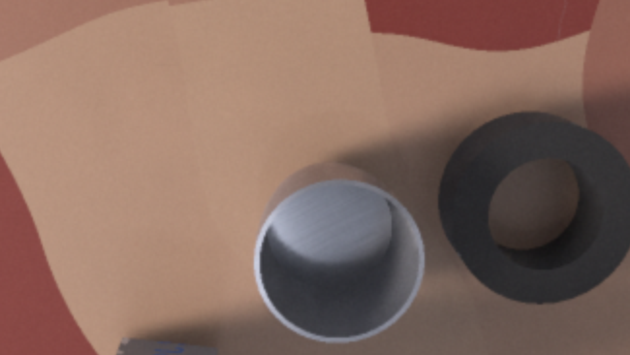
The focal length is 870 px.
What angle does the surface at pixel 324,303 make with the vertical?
Approx. 6 degrees.
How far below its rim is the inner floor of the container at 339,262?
Approx. 3.2 centimetres.
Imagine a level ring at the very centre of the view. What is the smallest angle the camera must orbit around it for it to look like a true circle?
Approx. 13 degrees.
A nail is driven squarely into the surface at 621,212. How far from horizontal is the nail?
Approx. 90 degrees.
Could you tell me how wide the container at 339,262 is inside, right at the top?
Approx. 4.1 centimetres.
